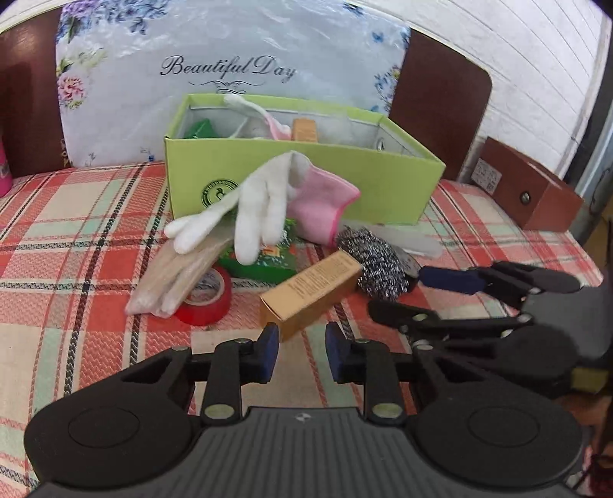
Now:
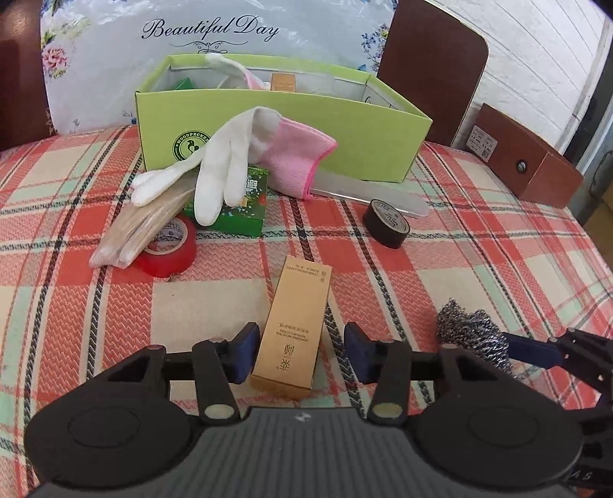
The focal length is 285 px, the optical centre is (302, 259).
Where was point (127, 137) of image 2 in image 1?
[147, 176]
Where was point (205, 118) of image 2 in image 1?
[233, 167]
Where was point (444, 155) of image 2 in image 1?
[452, 192]
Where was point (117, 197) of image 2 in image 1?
[144, 242]
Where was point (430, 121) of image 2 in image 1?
[443, 166]
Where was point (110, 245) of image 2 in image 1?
[148, 293]
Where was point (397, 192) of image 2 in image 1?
[412, 235]
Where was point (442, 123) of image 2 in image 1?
[449, 159]
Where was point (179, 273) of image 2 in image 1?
[216, 322]
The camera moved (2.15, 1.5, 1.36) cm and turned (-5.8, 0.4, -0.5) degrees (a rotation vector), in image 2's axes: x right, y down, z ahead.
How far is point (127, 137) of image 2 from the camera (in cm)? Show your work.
Same point in image 1: (147, 176)
Lens distortion: too large to triangulate
Estimated depth: about 27.6 cm
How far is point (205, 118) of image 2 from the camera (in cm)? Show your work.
Same point in image 1: (233, 167)
Lens distortion: too large to triangulate
Estimated depth: about 19.9 cm
